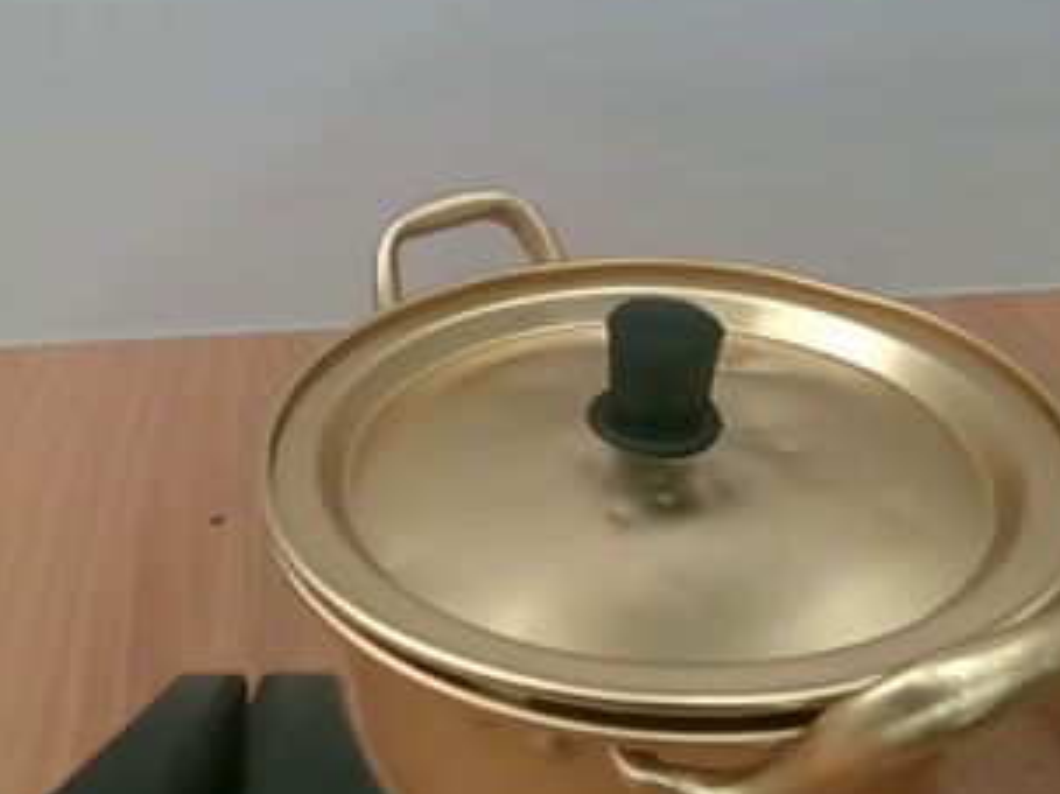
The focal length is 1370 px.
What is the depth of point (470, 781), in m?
0.254
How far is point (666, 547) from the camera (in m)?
0.253
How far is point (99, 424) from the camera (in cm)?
44.1
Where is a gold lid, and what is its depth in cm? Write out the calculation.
Position in the image: (893, 498)
Edges: (291, 389), (1058, 593)
Apparent size = sqrt((1058 - 291)^2 + (593 - 389)^2) = 794 px
Physical size ≈ 16.4 cm
Distance = focal length * physical size / apparent size = 1370 * 16.4 / 794 = 28.3 cm
